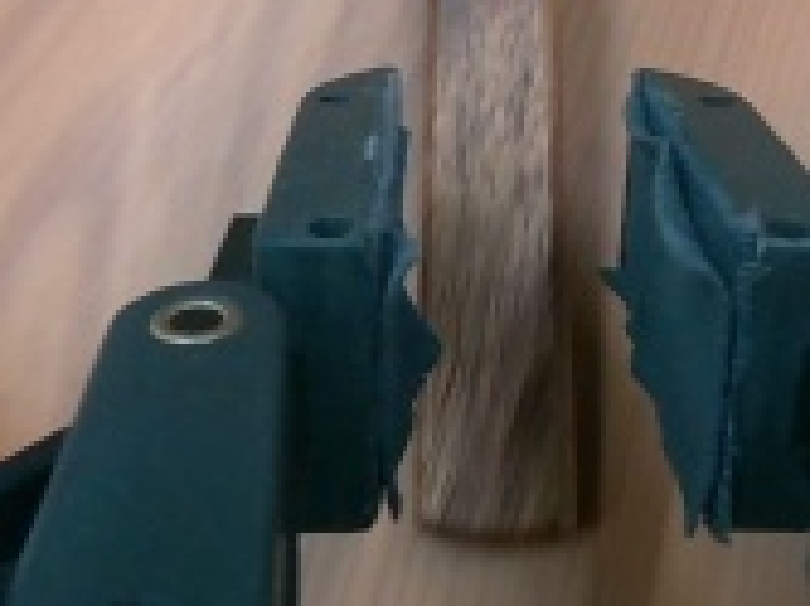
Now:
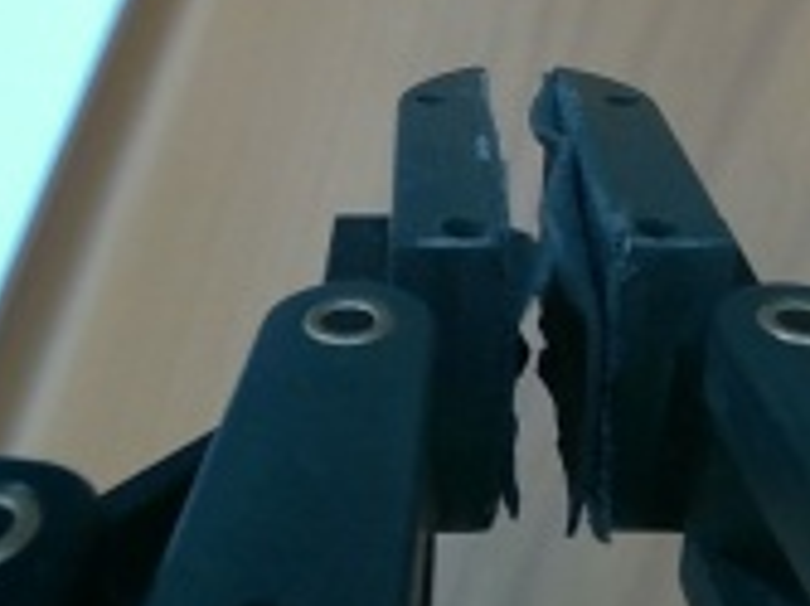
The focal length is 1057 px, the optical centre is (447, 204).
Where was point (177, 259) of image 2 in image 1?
out of view
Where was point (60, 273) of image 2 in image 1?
out of view
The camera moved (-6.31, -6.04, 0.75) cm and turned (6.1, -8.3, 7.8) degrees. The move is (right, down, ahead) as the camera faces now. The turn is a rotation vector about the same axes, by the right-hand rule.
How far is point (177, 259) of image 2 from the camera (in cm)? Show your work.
Match in image 1: out of view, so can't triangulate
Estimated depth: about 20.1 cm
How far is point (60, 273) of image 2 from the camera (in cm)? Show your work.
Match in image 1: out of view, so can't triangulate
Estimated depth: about 20.4 cm
